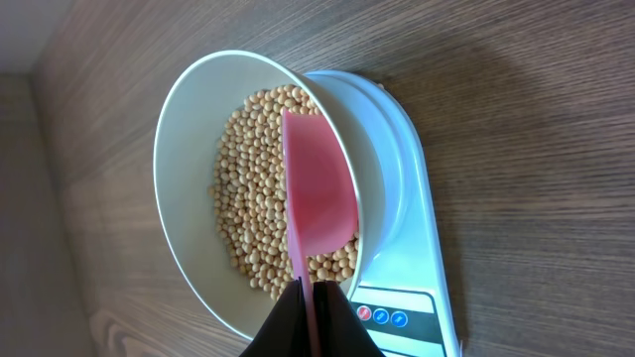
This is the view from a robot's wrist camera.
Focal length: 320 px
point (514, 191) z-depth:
186 mm.
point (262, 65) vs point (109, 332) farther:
Point (109, 332).
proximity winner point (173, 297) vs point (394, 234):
Point (394, 234).
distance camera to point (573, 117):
164 mm.
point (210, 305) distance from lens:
212 mm.
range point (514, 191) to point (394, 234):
74 mm.
